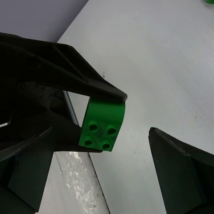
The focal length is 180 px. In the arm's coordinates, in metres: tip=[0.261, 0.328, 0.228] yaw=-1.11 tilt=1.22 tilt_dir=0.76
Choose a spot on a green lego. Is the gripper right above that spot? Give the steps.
Green lego: at (103, 122)
Spot straight below the gripper: (101, 130)
Gap right in the image: about 0.004 m
Gap up in the image: about 0.006 m
Image right, in the arm's axes = (cos(yaw), sin(yaw)) = (cos(-1.11), sin(-1.11)) = (0.445, -0.896)
Image up, in the arm's axes = (-sin(yaw), cos(yaw)) = (0.896, 0.445)
Move = gap right * image right + gap up * image up = 0.004 * (0.445, -0.896) + 0.006 * (0.896, 0.445) = (0.007, -0.001) m
New position = tip + move = (0.261, 0.328) + (0.007, -0.001) = (0.268, 0.327) m
Distance to move = sqrt(0.007^2 + (-0.001)^2) = 0.007 m
Lined up (within 0.02 m)? 0.007 < 0.02, so yes
